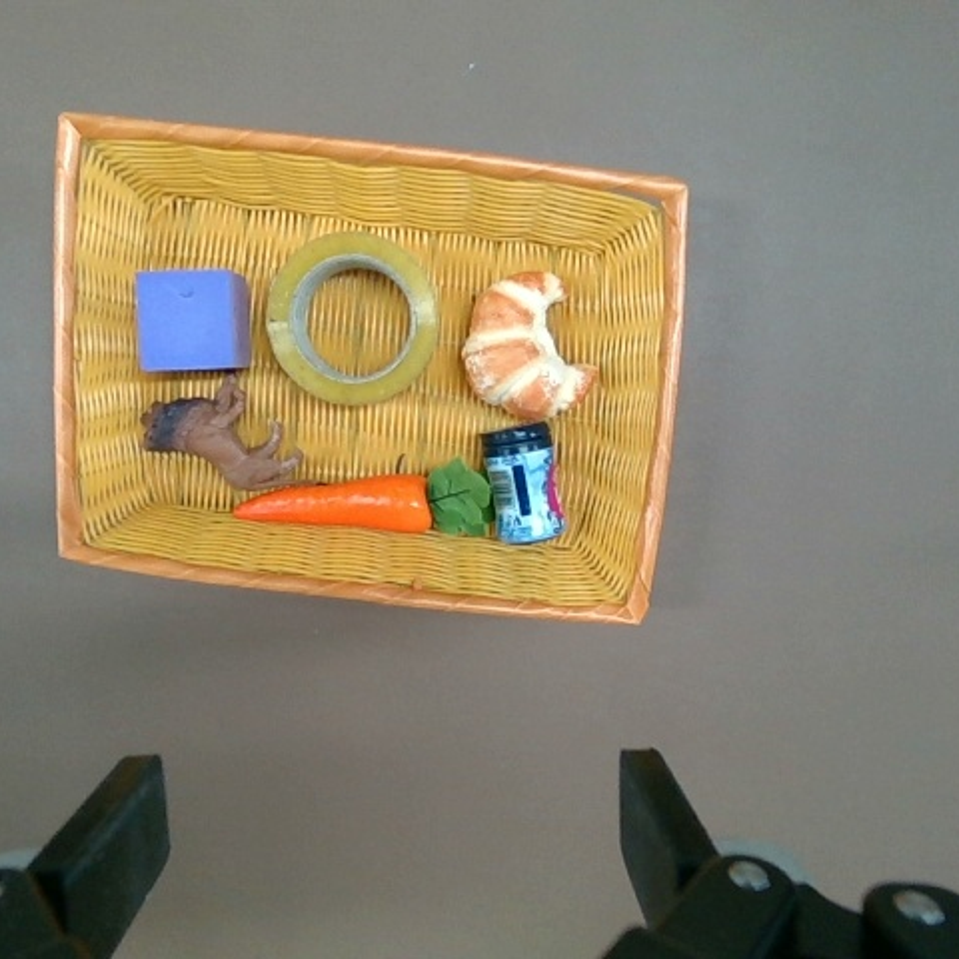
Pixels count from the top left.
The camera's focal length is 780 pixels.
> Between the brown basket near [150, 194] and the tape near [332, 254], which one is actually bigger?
The brown basket
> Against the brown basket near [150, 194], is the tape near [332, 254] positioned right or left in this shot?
Right
